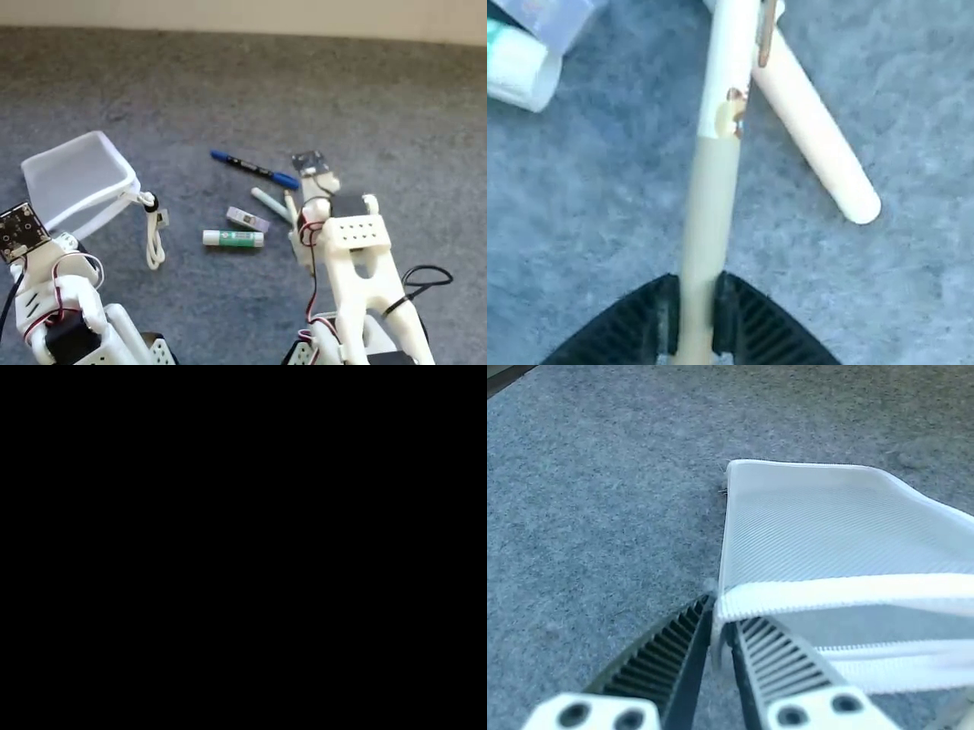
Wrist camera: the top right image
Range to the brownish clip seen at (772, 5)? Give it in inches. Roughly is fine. 5 inches
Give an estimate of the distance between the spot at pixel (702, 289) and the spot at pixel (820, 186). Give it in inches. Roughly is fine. 2 inches
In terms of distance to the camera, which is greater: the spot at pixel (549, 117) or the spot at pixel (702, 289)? the spot at pixel (549, 117)
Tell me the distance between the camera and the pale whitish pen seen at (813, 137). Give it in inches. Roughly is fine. 5 inches
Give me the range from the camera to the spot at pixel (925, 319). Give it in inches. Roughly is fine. 7 inches
